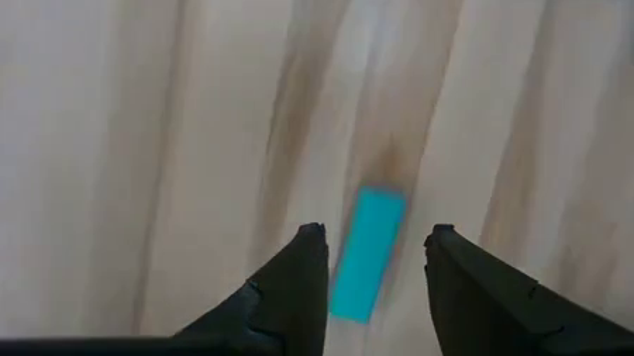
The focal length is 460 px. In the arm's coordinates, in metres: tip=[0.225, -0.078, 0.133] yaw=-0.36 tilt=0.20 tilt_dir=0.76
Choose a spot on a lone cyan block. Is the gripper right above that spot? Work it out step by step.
Lone cyan block: pixel (362, 276)
Spot straight below the gripper: (333, 154)
Offset right in the picture ≈ 0.015 m
Offset up in the picture ≈ -0.067 m
Picture right, in the arm's axes = (cos(yaw), sin(yaw)) = (cos(-0.36), sin(-0.36)) = (0.936, -0.352)
Picture up, in the arm's axes = (-sin(yaw), cos(yaw)) = (0.352, 0.936)
Move = offset right * picture right + offset up * picture up = 0.015 * (0.936, -0.352) + (-0.067) * (0.352, 0.936) = (-0.010, -0.068) m
New position = tip + move = (0.225, -0.078) + (-0.010, -0.068) = (0.215, -0.146) m
Length of the move = sqrt((-0.010)^2 + (-0.068)^2) = 0.069 m
Lined up (within 0.02 m)? 0.069 >= 0.02, so no
